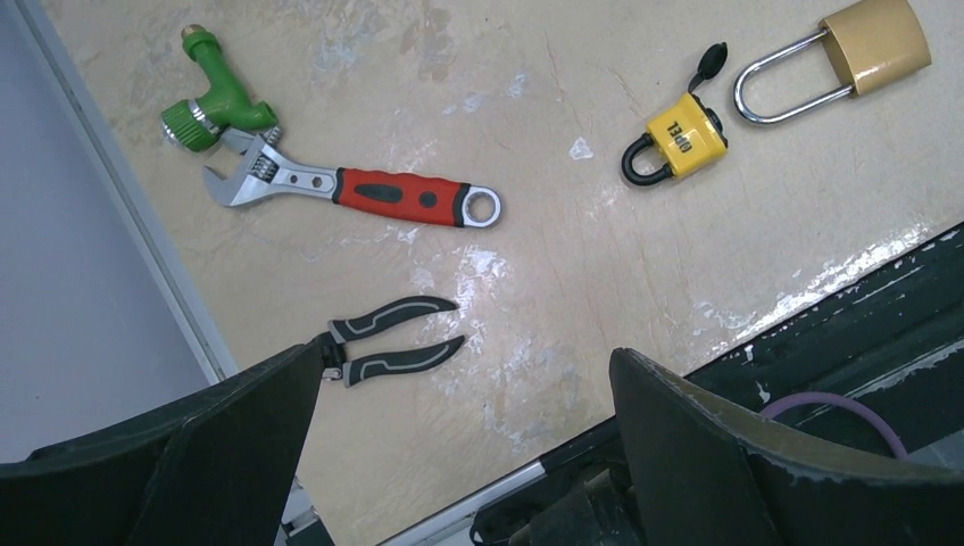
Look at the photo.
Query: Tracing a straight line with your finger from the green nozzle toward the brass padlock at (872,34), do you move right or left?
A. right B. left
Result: A
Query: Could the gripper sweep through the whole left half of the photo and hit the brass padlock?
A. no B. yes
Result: A
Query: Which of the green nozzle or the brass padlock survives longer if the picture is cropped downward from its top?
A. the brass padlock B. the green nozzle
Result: B
